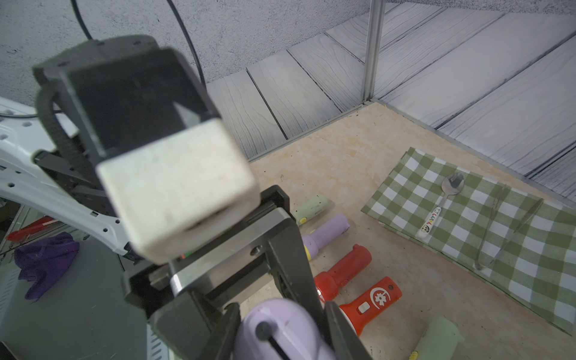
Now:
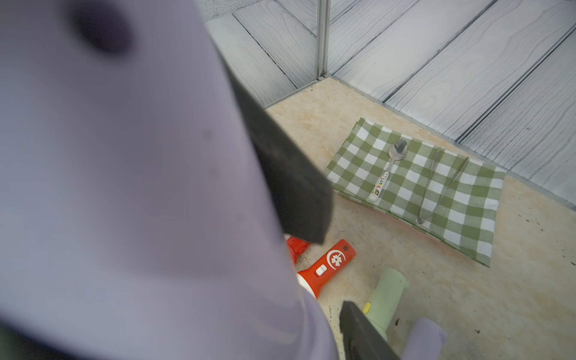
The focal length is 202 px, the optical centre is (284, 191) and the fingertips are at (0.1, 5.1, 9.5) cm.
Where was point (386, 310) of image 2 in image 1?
out of view
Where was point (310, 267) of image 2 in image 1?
[352, 302]
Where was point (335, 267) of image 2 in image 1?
[378, 306]
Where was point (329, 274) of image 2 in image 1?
[373, 313]
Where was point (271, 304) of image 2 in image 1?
out of view
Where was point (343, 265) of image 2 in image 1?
[387, 305]
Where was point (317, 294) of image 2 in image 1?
[359, 332]
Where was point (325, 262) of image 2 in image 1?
[368, 299]
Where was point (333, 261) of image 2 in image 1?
[377, 300]
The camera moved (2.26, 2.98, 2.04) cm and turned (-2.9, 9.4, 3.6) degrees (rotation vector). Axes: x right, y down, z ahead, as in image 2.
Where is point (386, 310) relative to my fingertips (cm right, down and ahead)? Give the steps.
Same point in image 1: out of view, so can't triangulate
Depth by eye ≈ 29.0 cm
Right of the camera ≈ 14.7 cm
Down from the camera ≈ 16.0 cm
From the fingertips = (right, down, depth) - fingertips = (14.7, 16.0, 29.0) - (0.1, 5.1, 9.5) = (14.6, 10.9, 19.5) cm
Would the fingertips close on that exact spot? no
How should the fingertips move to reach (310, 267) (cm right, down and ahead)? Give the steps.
Same point in image 1: (352, 302)
Lens distortion: small, but non-square pixels can throw off triangulation
Depth by eye ≈ 33.1 cm
Right of the camera ≈ 4.2 cm
Down from the camera ≈ 11.6 cm
From the fingertips = (right, down, depth) - fingertips = (4.2, 11.6, 33.1) - (0.1, 5.1, 9.5) = (4.1, 6.5, 23.6) cm
Would the fingertips close on that exact spot? no
